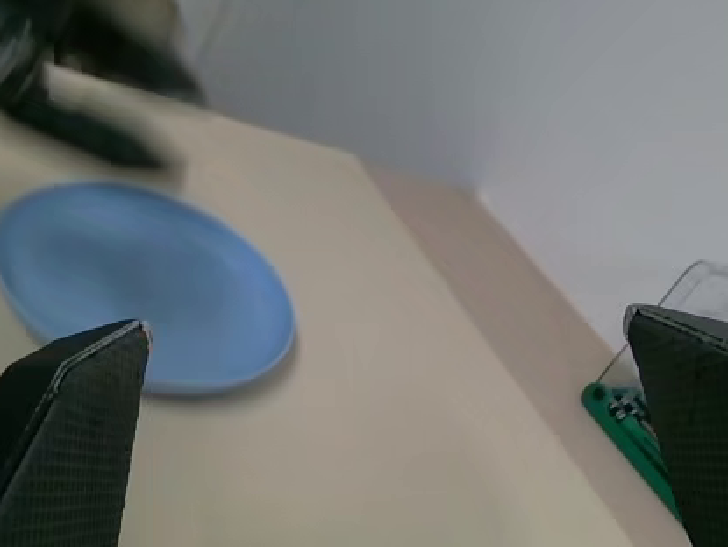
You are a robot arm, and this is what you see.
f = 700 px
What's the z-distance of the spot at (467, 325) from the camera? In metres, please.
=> 0.639
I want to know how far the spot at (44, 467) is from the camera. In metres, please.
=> 0.065
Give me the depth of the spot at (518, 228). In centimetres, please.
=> 89.2
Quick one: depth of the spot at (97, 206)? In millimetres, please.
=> 463
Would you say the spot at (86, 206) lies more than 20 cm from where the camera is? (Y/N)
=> Y
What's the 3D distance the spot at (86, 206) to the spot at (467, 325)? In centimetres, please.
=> 34.8
